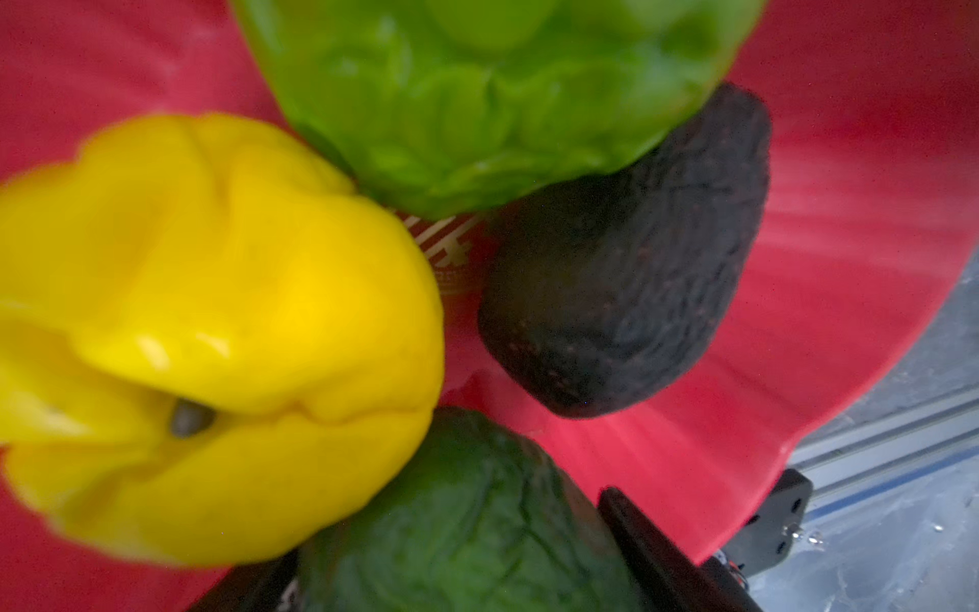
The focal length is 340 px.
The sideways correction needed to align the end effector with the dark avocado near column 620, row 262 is 29 millimeters right.
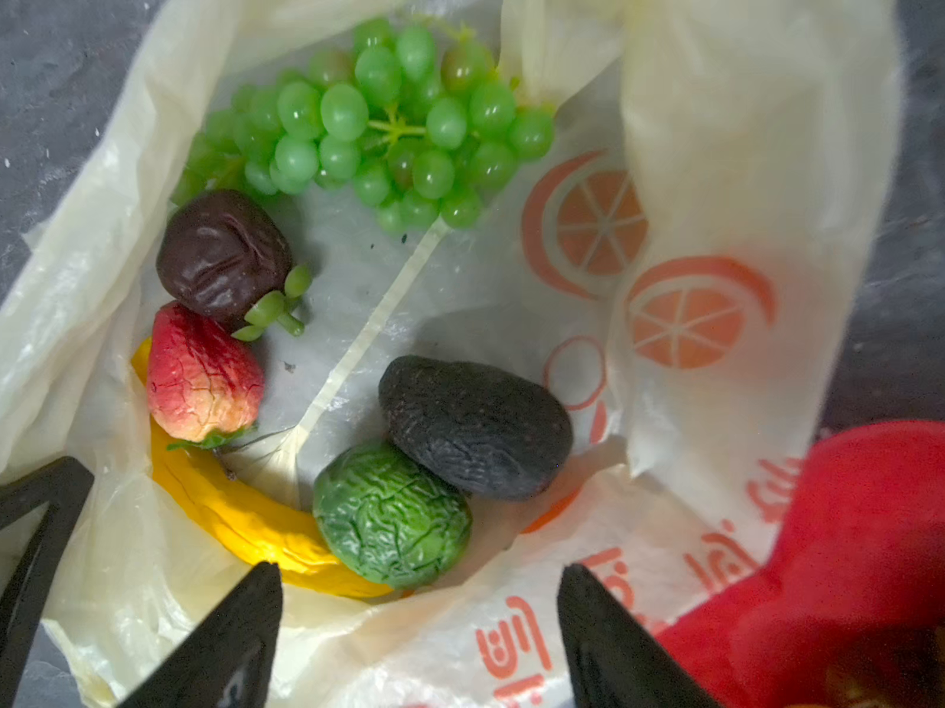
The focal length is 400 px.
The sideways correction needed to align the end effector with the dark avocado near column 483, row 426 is 26 millimeters right.
